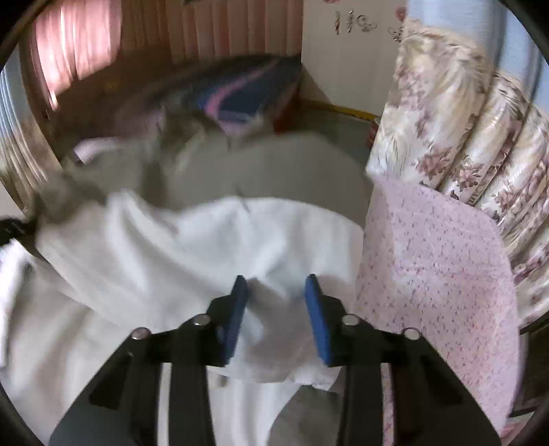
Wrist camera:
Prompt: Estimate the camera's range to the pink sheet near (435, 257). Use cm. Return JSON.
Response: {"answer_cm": 18.8}

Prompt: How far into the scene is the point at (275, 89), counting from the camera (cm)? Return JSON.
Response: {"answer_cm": 109.9}

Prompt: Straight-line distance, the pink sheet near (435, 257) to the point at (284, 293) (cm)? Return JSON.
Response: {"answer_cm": 18.8}

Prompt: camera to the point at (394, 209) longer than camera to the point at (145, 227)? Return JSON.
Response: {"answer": true}

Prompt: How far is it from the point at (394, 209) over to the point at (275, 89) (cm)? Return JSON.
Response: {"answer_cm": 119.8}

